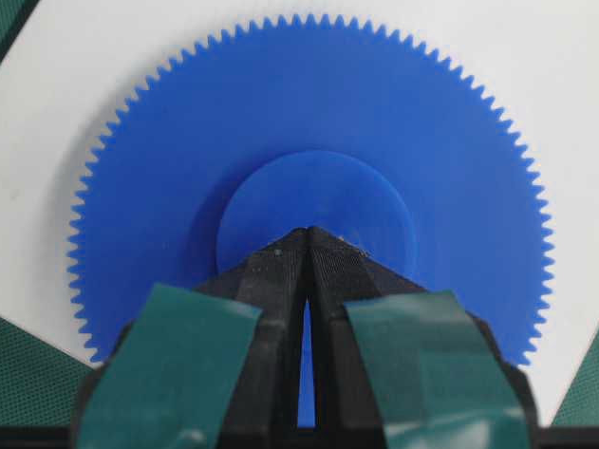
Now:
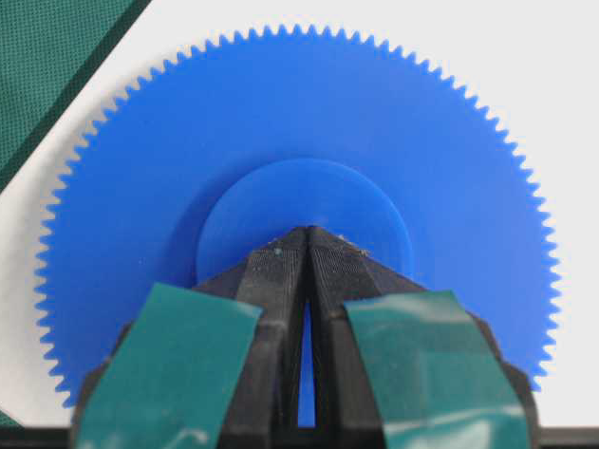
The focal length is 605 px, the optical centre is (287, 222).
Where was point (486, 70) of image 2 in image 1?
[414, 21]
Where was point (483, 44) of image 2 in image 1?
out of view
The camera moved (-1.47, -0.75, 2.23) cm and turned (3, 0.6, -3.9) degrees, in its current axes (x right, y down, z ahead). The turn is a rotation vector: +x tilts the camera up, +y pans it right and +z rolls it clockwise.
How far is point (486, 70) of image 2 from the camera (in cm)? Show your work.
Match in image 1: (414, 21)
Lens distortion: small
Corrected for the turn = (414, 21) rotated by (-3, -0.6, 3.9) degrees = (418, 65)
Parallax in x = 418 - 486 = -68 px
Pixels from centre = 418 - 287 = 131 px
Depth = (focal length * move right - pixels from centre * move ahead) / parallax = (605 * (-1.47) - 131 * 2.23) / (-68) = (-889.35 - 292.13) / (-68) = -1181.48 / (-68) = 17.4 cm
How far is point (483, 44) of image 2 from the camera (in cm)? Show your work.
Match in image 1: out of view, so can't triangulate
Depth by eye ≈ 17.5 cm
